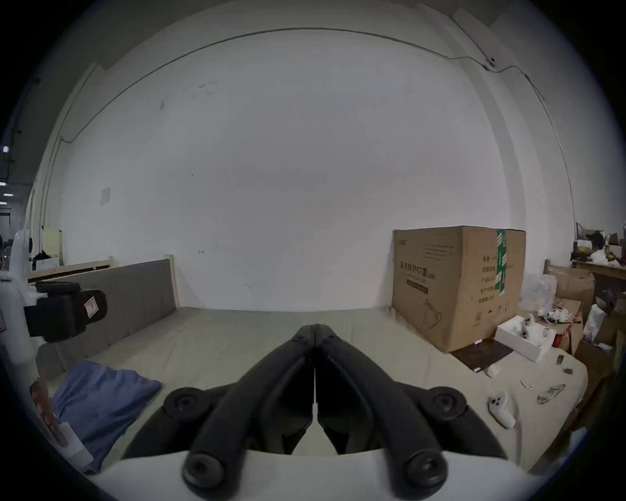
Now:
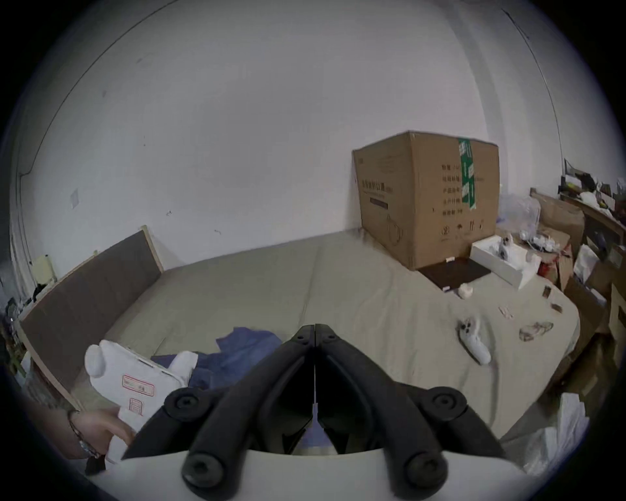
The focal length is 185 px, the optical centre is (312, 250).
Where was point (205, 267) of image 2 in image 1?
[229, 319]
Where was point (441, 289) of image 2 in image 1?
[473, 370]
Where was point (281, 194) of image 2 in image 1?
[320, 263]
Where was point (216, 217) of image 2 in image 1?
[250, 270]
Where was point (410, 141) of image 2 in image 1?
[463, 235]
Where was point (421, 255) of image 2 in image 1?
[455, 339]
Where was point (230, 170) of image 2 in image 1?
[275, 228]
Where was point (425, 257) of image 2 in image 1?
[458, 341]
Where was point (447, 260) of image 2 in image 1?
[476, 343]
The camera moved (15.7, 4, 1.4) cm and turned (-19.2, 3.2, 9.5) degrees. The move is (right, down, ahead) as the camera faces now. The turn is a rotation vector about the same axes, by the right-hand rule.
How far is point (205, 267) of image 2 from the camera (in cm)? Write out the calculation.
In image 1: (229, 319)
Lens distortion: too large to triangulate
Depth by eye ≈ 99.9 cm
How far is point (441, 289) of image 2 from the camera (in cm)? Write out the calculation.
In image 1: (473, 370)
Lens distortion: too large to triangulate
Depth by eye ≈ 49.1 cm
